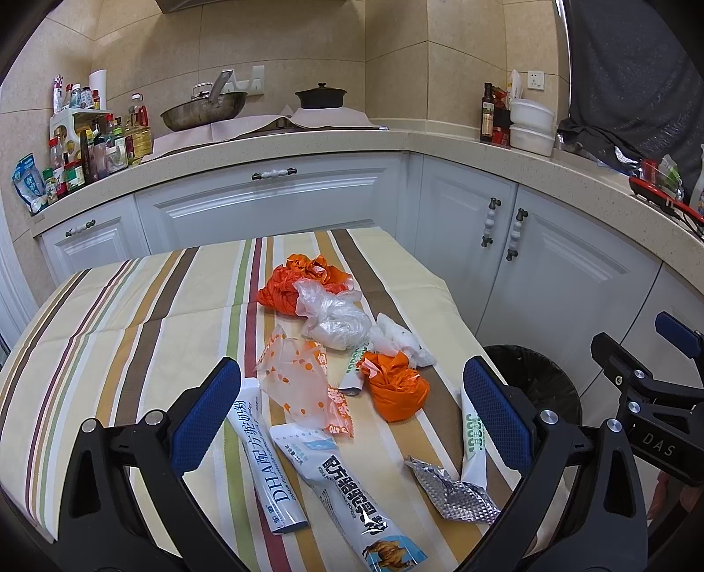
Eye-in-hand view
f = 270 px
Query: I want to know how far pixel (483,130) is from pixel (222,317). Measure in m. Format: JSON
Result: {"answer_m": 1.002}
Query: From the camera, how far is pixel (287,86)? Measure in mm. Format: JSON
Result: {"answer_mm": 955}
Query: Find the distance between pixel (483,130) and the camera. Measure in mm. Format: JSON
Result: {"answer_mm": 792}
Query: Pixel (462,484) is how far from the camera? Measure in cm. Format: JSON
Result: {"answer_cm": 12.9}
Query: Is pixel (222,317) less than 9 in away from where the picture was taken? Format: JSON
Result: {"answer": false}
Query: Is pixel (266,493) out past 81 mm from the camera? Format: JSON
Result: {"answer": true}
